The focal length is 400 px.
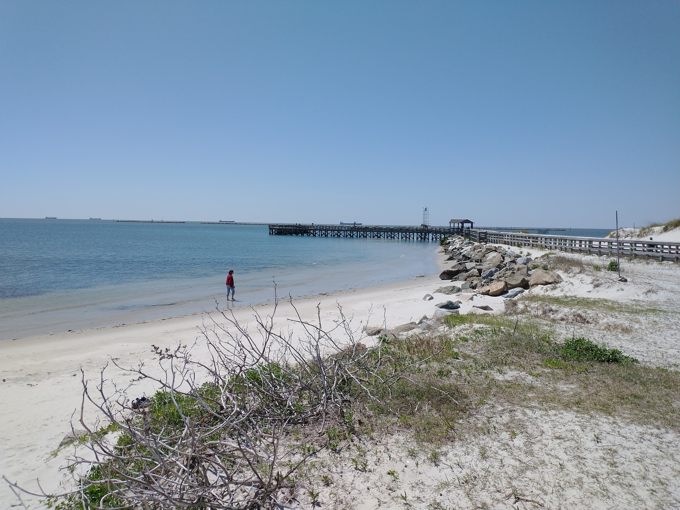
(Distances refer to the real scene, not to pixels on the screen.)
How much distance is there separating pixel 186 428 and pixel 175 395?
2.49 meters

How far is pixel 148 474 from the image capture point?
306 cm

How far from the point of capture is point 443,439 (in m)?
4.45

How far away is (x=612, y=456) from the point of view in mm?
4078

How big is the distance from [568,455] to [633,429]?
3.44 feet

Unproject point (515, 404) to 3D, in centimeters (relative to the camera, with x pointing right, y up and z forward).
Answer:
(230, -196, 528)

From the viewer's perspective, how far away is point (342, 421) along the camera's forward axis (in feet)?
15.9

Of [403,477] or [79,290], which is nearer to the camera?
[403,477]

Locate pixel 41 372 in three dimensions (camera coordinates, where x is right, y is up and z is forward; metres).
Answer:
(-6.83, -2.68, 9.18)

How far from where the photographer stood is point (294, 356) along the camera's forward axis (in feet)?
18.3

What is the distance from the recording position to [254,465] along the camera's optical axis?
3992 millimetres

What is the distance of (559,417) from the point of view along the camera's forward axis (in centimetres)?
488

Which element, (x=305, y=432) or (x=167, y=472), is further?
(x=305, y=432)

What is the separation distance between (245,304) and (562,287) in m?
12.8

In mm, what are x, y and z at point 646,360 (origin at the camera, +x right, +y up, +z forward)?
(5227, -1800, 6852)

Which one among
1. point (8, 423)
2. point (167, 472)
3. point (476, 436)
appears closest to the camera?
point (167, 472)

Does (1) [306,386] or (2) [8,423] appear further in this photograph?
(2) [8,423]

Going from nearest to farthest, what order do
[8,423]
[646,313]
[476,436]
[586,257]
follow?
[476,436], [8,423], [646,313], [586,257]

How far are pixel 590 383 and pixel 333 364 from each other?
3.75 m

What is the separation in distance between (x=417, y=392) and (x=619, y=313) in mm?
7629

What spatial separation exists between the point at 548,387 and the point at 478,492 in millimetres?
2830

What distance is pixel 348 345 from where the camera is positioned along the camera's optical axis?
6969 millimetres

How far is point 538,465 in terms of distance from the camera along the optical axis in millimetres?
3982
